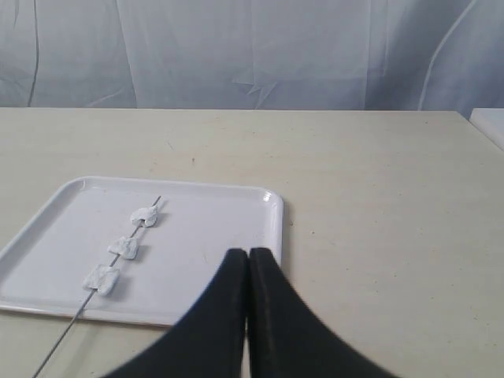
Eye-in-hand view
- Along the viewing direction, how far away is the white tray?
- ~14.2 inches.
